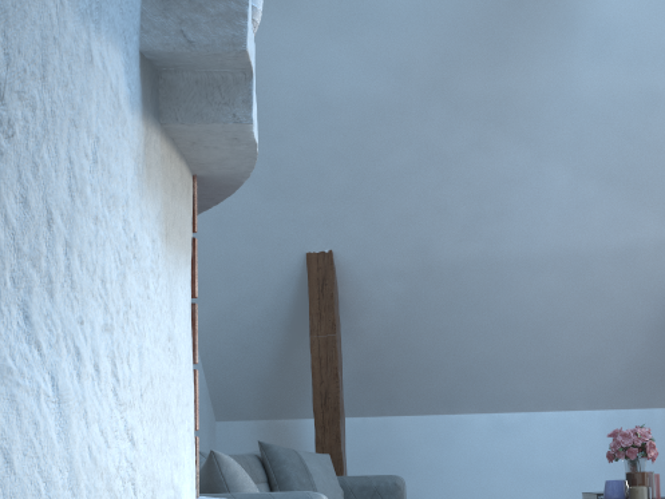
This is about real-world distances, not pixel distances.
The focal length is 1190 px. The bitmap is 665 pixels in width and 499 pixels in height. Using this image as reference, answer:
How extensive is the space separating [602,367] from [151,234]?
203 inches

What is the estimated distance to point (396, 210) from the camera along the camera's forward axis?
6.52 meters

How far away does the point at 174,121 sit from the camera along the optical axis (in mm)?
2250

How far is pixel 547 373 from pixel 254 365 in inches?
69.5

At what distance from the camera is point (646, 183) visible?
245 inches

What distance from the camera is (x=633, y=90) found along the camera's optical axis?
597 cm

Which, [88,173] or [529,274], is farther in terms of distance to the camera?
[529,274]

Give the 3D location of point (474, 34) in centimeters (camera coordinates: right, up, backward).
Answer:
(71, 107, -593)

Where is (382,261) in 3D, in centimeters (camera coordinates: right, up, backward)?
(28, -7, -670)

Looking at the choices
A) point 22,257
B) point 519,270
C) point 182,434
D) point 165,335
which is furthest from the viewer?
point 519,270

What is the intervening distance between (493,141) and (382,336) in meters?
1.43

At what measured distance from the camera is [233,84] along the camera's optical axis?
7.41ft

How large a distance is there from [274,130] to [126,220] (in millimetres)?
4370

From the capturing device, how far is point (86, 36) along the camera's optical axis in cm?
194

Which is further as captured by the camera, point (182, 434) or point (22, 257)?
point (182, 434)

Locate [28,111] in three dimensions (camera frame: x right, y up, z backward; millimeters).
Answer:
(-437, 197, -1788)

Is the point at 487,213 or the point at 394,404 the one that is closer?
the point at 487,213

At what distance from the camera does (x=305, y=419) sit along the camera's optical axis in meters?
7.38

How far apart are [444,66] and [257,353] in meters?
2.16

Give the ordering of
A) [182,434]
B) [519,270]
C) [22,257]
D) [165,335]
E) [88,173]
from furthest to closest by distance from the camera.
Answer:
[519,270], [182,434], [165,335], [88,173], [22,257]

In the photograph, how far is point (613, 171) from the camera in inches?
245

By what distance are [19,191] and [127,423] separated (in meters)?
0.41

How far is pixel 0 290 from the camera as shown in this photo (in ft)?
5.48
